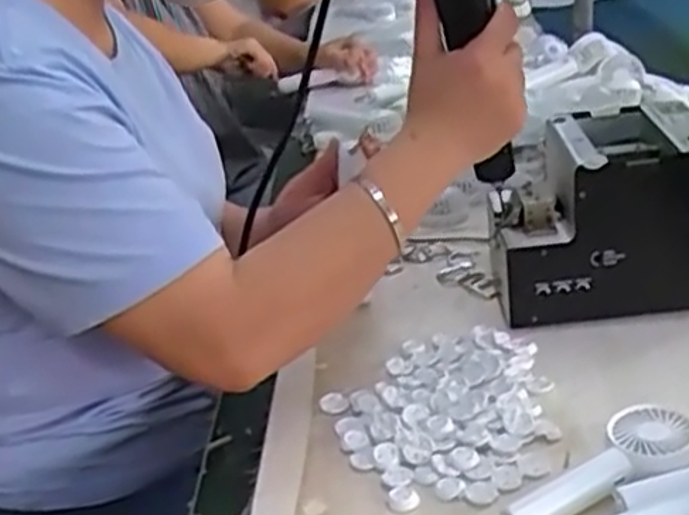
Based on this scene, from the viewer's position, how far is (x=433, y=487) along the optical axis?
1.972 ft

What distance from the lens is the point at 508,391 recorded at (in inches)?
26.62

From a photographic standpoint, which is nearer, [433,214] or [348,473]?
[348,473]

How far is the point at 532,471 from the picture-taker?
60.8 cm

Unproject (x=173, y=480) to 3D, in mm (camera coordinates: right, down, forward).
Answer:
(-144, 188, 789)

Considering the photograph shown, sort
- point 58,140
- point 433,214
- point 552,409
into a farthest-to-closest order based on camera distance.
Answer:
point 433,214
point 552,409
point 58,140

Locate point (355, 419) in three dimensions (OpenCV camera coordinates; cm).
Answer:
(0.8, 11.7, 67.2)

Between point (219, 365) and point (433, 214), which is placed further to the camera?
point (433, 214)

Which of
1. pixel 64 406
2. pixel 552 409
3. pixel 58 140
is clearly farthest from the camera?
pixel 64 406

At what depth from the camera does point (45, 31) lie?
65.4 centimetres

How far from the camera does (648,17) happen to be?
6.235 ft

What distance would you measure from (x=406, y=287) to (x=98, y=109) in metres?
0.350

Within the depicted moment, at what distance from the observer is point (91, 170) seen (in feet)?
2.016

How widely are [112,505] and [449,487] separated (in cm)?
30.9

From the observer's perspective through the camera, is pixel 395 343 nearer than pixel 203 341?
No

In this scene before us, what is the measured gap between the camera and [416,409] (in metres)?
0.663

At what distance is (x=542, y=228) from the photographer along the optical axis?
758 millimetres

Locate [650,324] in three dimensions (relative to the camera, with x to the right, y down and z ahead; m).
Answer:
(0.251, 0.055, 0.757)

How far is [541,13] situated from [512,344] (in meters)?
1.232

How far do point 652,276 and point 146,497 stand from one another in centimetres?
45.3

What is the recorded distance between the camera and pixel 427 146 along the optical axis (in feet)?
2.221

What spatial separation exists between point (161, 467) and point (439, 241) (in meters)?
0.346

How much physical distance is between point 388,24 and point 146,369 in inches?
53.45
